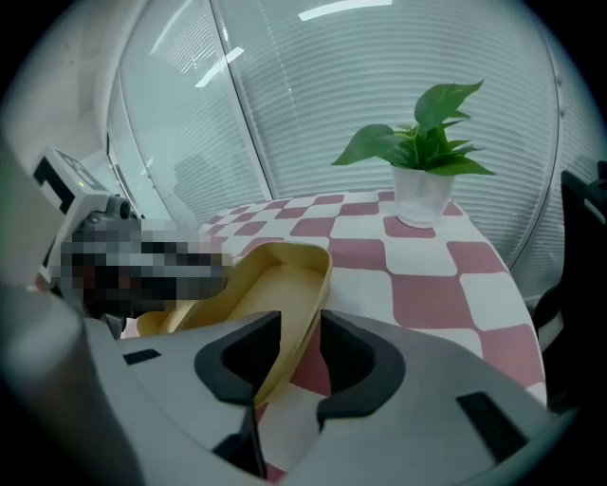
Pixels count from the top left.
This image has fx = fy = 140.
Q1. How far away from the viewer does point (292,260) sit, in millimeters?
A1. Point (292,260) sits about 176 millimeters away.

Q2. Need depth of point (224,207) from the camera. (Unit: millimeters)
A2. 675 millimeters or so.

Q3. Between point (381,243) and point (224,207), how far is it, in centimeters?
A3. roughly 73.0 centimeters

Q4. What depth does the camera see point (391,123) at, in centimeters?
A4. Approximately 26.9 centimeters.

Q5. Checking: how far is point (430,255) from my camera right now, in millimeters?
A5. Its depth is about 150 millimeters.

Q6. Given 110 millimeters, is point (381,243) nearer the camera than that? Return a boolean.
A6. False

